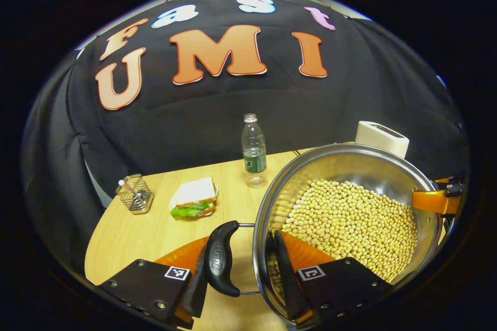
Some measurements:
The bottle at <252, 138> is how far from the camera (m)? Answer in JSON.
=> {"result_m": 0.320}
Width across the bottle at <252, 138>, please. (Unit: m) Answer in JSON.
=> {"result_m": 0.053}
